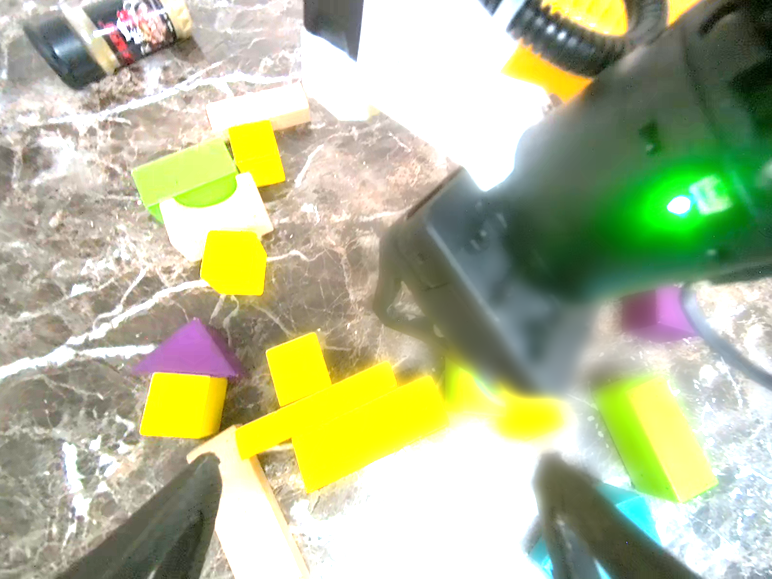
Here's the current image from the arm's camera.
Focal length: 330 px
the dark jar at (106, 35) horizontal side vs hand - left
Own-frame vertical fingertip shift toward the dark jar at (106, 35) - up
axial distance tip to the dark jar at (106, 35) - 230mm
